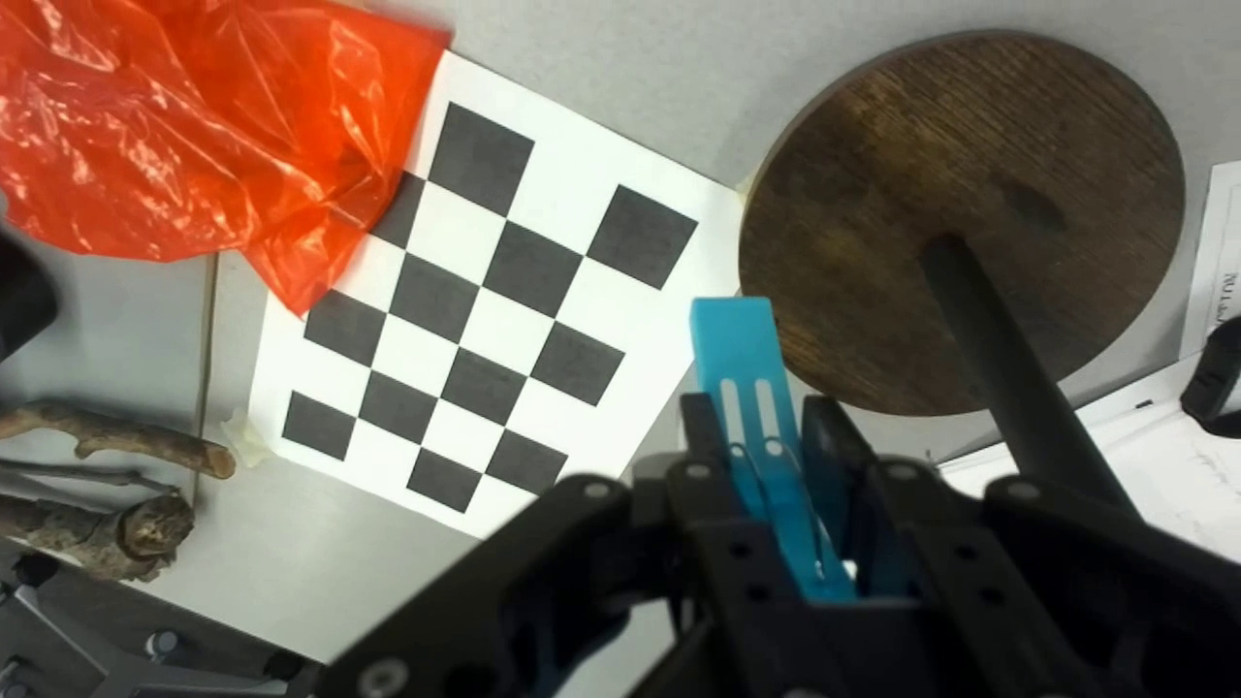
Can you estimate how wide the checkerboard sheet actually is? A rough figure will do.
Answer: Approx. 174 mm.
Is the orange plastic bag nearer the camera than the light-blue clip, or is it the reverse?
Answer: The light-blue clip.
